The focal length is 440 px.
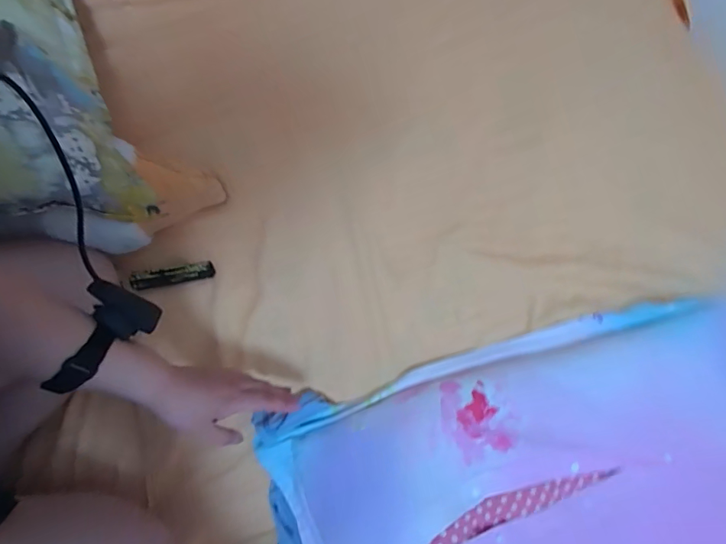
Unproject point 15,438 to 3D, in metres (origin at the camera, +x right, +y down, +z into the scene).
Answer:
(-0.436, 0.209, 0.559)

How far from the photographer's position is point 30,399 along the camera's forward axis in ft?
1.878

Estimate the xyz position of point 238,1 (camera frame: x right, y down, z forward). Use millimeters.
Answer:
(-191, -414, 680)

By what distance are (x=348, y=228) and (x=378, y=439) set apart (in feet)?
1.008

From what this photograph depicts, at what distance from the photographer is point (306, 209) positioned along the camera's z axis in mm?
684

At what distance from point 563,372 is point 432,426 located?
0.200m

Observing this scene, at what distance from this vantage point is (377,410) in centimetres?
60.5

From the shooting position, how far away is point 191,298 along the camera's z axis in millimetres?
623

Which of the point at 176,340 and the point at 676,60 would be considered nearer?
the point at 176,340

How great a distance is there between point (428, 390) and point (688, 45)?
710 mm

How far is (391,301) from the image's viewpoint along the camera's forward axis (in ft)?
2.176

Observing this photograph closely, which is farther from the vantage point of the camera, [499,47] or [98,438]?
[499,47]

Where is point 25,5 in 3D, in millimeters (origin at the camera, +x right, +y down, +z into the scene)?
(-392, -309, 516)

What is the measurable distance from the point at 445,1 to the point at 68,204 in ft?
2.019

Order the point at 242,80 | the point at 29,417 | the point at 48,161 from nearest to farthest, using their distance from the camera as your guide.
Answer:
1. the point at 48,161
2. the point at 29,417
3. the point at 242,80

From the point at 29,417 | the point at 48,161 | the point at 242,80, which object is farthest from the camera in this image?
the point at 242,80

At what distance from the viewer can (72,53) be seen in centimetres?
55.8

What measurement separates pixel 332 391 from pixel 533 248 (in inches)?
14.44

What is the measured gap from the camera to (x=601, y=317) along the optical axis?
0.661 meters

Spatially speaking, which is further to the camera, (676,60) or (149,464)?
(676,60)

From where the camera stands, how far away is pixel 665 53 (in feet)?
2.413

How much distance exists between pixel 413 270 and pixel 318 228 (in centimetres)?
15.8

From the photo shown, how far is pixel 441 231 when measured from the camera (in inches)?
26.89
